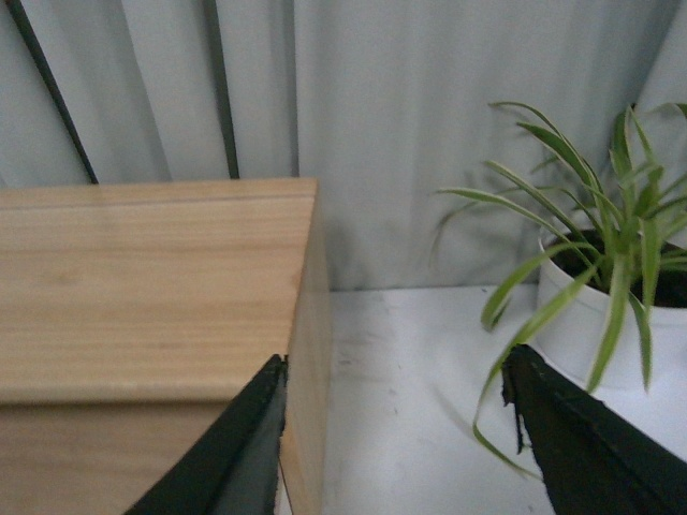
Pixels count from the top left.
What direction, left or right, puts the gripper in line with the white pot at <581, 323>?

right

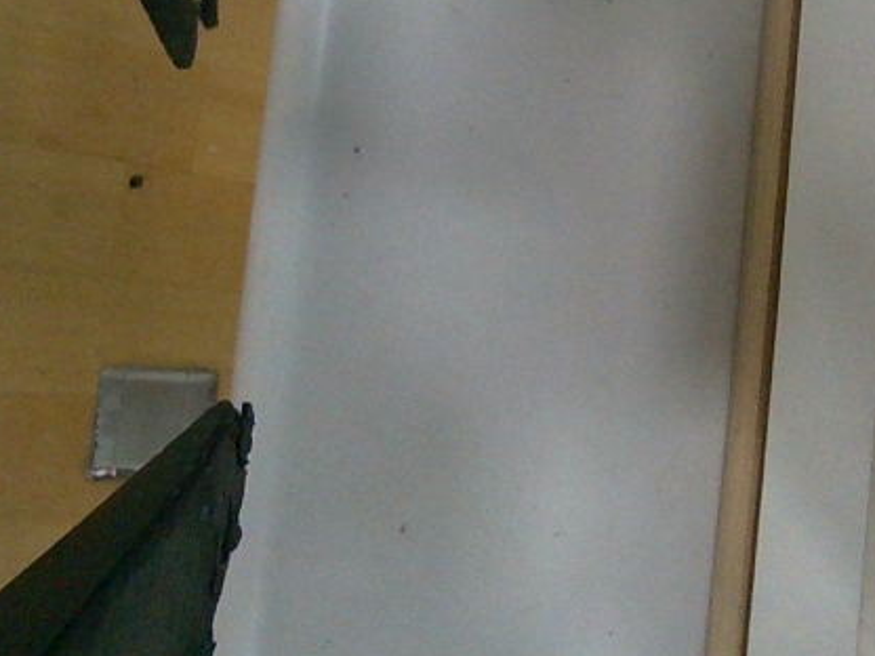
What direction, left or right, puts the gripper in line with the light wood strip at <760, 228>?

right

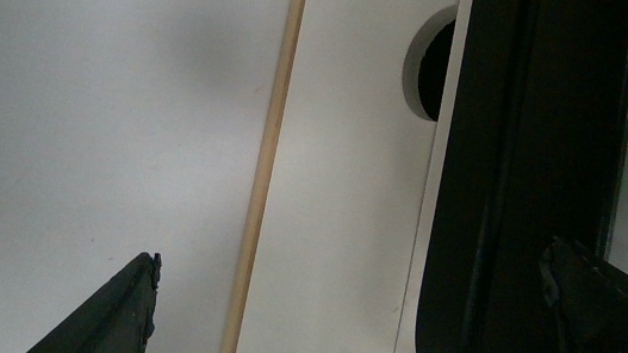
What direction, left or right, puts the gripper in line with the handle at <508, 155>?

right

